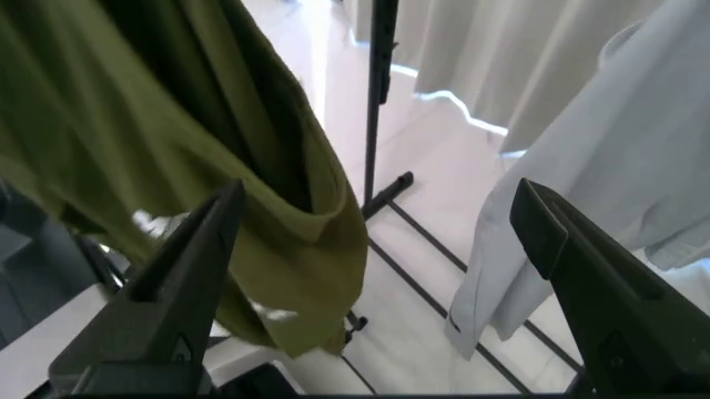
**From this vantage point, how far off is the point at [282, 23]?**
1680 mm

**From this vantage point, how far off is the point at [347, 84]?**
1466 mm

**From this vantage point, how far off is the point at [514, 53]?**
1113 mm

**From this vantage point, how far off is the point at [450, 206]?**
1167 mm

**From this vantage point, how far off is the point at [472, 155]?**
1285 mm

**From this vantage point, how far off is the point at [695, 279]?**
1046 mm

